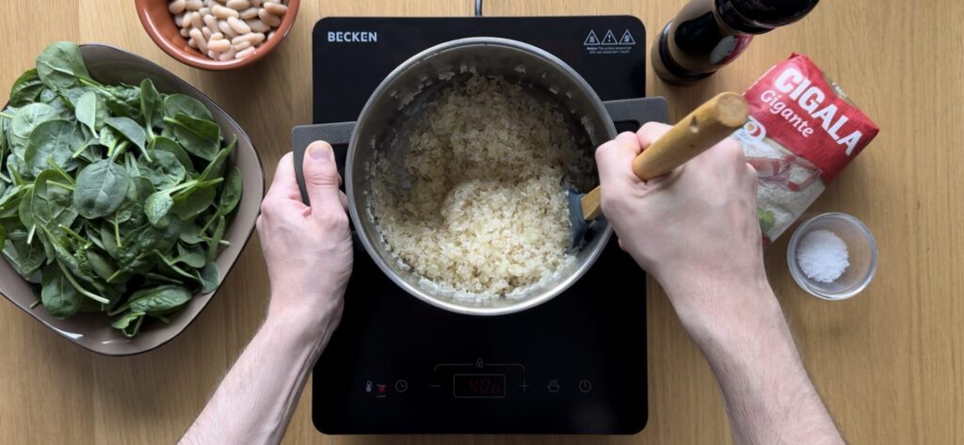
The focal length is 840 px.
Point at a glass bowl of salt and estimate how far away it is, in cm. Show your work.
Position in the image: (832, 256)
Opposite edges: (787, 249), (876, 262)
Apparent size = sqrt((876 - 787)**2 + (262 - 249)**2) = 90 px
True size ~ 7.9 cm
Depth = focal length * true size / apparent size = 840 * 7.9 / 90 = 73.7 cm
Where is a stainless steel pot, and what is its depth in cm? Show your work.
Position in the image: (409, 104)
Opposite edges: (299, 179), (665, 102)
Apparent size = sqrt((665 - 299)**2 + (179 - 102)**2) = 374 px
True size ~ 28.1 cm
Depth = focal length * true size / apparent size = 840 * 28.1 / 374 = 63.1 cm
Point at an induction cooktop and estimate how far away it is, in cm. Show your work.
Position in the image: (483, 352)
Opposite edges: (466, 19), (494, 433)
Apparent size = sqrt((494 - 466)**2 + (433 - 19)**2) = 415 px
True size ~ 35.0 cm
Depth = focal length * true size / apparent size = 840 * 35.0 / 415 = 70.8 cm
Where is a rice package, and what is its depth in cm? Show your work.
Position in the image: (798, 138)
Opposite edges: (775, 239), (813, 64)
Apparent size = sqrt((813 - 775)**2 + (239 - 64)**2) = 179 px
True size ~ 14.7 cm
Depth = focal length * true size / apparent size = 840 * 14.7 / 179 = 69.0 cm
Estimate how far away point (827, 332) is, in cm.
74.3
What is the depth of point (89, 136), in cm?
67.9
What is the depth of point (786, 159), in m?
0.69
